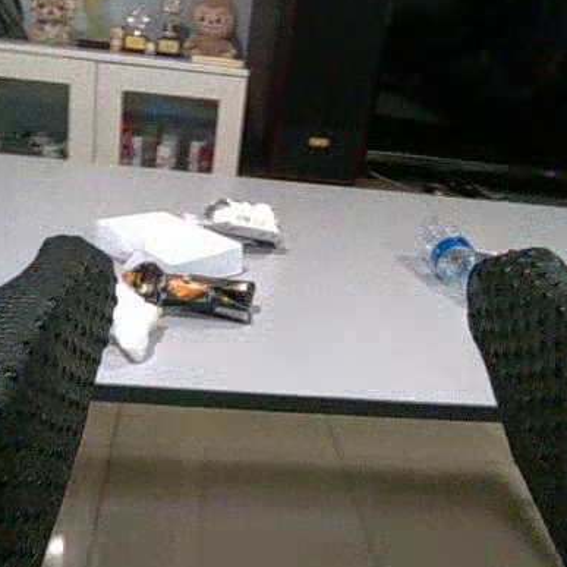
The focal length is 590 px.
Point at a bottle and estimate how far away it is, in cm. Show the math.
Position in the image: (447, 251)
Opposite edges: (430, 266), (461, 235)
Apparent span = sqrt((461 - 430)**2 + (266 - 235)**2) = 44 px
True span ~ 5.3 cm
Distance = focal length * true span / apparent span = 590 * 5.3 / 44 = 71.1 cm
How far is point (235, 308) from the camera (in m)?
0.543
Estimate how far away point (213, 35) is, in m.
1.691
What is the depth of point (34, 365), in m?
0.068
